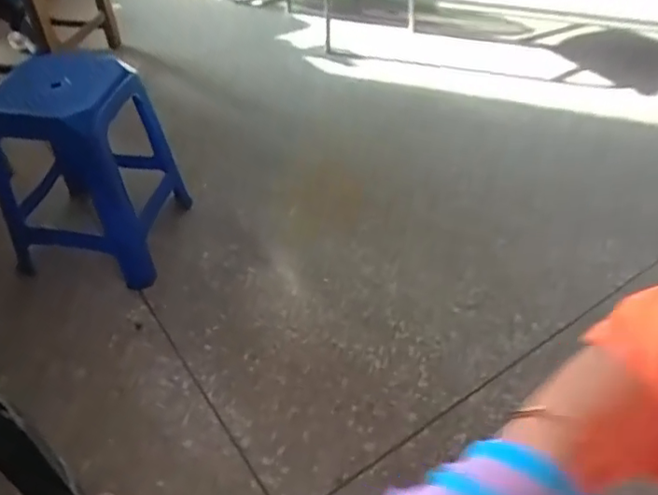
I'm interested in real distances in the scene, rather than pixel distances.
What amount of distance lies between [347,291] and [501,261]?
0.385 meters

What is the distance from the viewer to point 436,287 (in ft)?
4.235

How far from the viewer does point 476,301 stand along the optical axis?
1330mm

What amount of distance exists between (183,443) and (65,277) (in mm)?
591

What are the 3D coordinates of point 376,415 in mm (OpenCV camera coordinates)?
(93, 329, 1134)

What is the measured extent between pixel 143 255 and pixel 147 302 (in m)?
0.116

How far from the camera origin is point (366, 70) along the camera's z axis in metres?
2.202

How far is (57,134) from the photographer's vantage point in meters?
1.241

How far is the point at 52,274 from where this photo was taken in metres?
1.427

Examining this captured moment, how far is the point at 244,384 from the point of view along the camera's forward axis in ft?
3.844

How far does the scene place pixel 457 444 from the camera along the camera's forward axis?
1.094 meters

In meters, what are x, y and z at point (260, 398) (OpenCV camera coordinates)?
(-0.138, 0.305, 1.161)

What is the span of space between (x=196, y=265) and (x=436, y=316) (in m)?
0.631

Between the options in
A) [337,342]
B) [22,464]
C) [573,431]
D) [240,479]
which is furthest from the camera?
[337,342]

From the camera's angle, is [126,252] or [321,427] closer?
[321,427]

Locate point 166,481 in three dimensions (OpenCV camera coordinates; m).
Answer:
(-0.297, 0.427, 1.043)

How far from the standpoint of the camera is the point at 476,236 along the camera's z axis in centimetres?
133.2

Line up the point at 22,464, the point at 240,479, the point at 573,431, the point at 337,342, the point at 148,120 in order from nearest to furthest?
1. the point at 573,431
2. the point at 22,464
3. the point at 240,479
4. the point at 337,342
5. the point at 148,120

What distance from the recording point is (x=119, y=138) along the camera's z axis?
155.9cm

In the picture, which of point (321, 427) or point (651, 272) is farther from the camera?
point (651, 272)

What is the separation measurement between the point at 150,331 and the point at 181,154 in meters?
0.559

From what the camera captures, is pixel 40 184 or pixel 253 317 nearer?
pixel 253 317

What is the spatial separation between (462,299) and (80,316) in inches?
37.78
